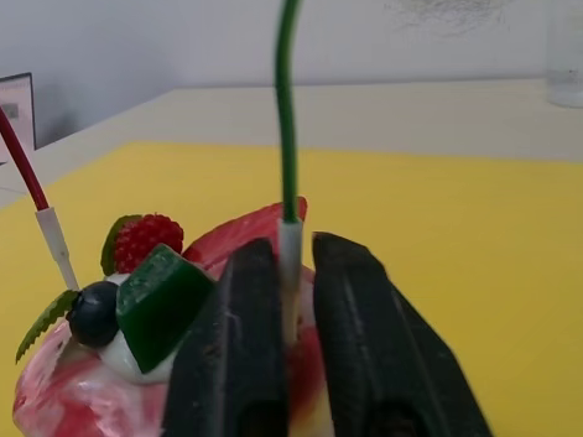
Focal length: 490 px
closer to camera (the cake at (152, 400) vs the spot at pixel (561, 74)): cake at (152, 400)
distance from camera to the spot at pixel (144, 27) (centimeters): 83.4
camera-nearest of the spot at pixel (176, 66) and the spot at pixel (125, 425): spot at pixel (125, 425)
